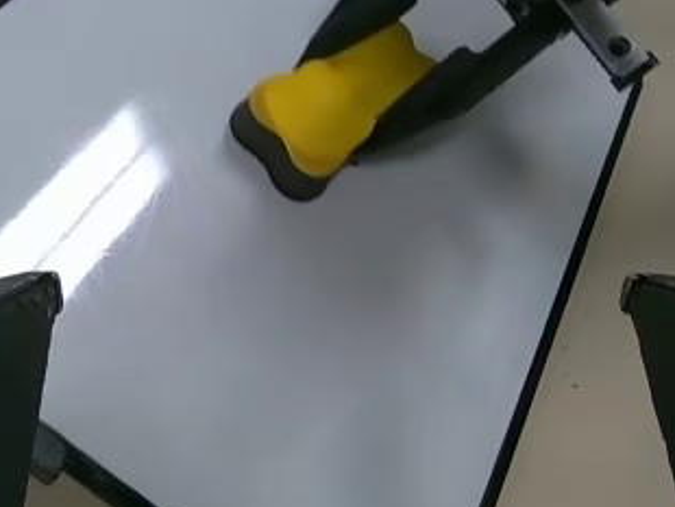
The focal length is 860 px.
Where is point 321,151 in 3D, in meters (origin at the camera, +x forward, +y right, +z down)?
(0.249, -0.005, -0.030)

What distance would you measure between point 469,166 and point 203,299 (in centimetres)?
11.5

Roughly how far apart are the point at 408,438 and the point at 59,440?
96 millimetres

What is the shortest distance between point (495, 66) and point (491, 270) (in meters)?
0.065

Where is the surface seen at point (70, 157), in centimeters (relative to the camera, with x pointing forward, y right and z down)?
(21.9, -7.0, -2.5)

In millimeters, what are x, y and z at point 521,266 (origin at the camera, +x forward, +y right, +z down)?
(289, 60, 4)

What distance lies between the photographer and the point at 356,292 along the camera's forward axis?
9.84 inches

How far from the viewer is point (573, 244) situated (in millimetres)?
307

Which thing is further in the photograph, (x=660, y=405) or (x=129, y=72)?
(x=129, y=72)

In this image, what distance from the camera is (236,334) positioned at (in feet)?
0.731

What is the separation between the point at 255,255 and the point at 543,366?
0.105 m

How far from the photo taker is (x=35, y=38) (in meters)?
0.226

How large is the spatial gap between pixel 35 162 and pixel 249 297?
6.6 cm

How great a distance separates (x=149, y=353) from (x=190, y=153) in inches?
2.40

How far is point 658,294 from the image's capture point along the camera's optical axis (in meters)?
0.102

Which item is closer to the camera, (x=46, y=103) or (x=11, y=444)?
(x=11, y=444)

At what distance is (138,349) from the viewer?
207 mm

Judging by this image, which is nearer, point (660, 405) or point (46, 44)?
point (660, 405)

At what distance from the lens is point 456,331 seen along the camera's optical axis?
264mm

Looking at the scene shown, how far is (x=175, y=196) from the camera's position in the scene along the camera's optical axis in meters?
0.230

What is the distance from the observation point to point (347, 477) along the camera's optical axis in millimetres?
222
